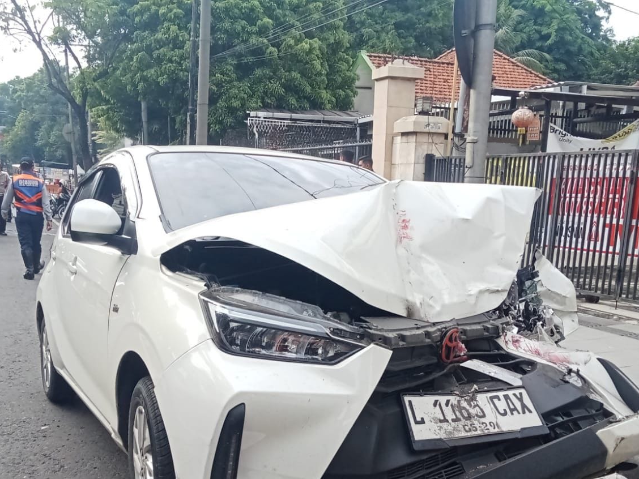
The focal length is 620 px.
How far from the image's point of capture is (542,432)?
227 cm

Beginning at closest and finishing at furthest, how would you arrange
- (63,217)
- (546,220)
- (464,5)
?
(63,217)
(464,5)
(546,220)

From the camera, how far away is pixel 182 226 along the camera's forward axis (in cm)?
277

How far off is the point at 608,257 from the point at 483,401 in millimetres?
5677

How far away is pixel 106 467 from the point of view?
127 inches

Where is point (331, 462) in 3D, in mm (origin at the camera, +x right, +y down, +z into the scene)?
(36, 707, 1955)

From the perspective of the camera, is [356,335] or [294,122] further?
[294,122]

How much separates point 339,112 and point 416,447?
20862 mm

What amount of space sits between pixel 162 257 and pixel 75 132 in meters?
41.0

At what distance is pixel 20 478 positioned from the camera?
10.1 ft

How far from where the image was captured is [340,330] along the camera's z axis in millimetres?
2096

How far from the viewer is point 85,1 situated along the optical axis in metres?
22.0

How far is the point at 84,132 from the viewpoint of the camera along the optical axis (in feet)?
92.3

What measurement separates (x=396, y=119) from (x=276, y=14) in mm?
11906

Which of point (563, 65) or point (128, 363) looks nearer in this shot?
point (128, 363)

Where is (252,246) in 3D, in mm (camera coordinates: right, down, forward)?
(-253, 25, 2331)

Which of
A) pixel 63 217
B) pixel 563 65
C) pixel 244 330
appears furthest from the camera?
pixel 563 65

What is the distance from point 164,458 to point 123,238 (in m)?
1.06

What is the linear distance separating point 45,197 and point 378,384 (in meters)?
8.17

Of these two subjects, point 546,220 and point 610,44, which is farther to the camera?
point 610,44

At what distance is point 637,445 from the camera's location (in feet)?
7.48

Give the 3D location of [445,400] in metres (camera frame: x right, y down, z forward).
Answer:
(0.45, 0.57, 2.20)

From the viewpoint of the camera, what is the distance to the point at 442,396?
2.20m
